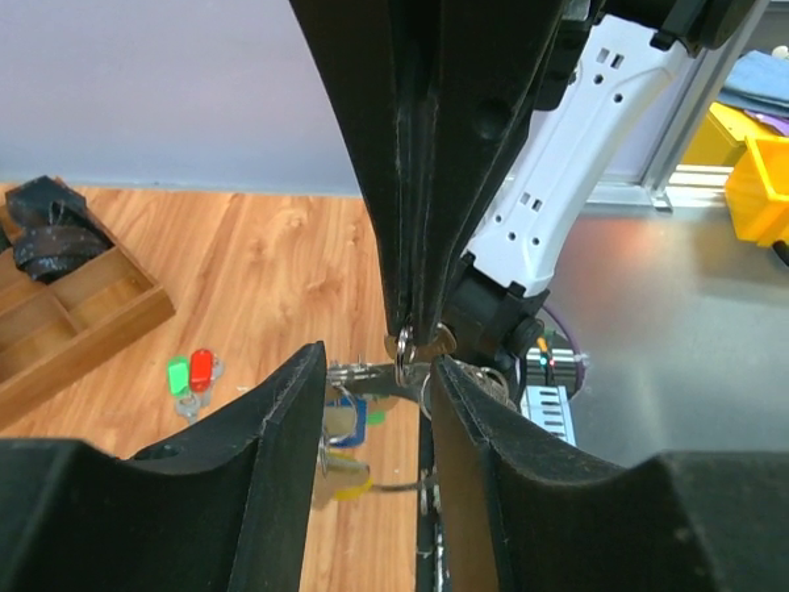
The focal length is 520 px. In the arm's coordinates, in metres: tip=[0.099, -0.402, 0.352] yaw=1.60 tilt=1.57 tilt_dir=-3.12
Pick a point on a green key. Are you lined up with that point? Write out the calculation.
Green key: at (178, 374)
Where the gripper would land, going straight down: (388, 587)
Gap right in the image ≈ -0.215 m
Gap up in the image ≈ 0.187 m
Image right, in the arm's axes = (cos(yaw), sin(yaw)) = (cos(1.60), sin(1.60)) = (-0.029, 1.000)
Image up, in the arm's axes = (-sin(yaw), cos(yaw)) = (-1.000, -0.029)
Move = gap right × image right + gap up × image up = -0.215 × (-0.029, 1.000) + 0.187 × (-1.000, -0.029) = (-0.181, -0.220) m
Goal = tip + move = (0.099, -0.402) + (-0.181, -0.220) = (-0.082, -0.622) m
Distance to move = √((-0.181)² + (-0.220)²) = 0.285 m
Lined up (within 0.02 m)? 0.285 ≥ 0.02, so no
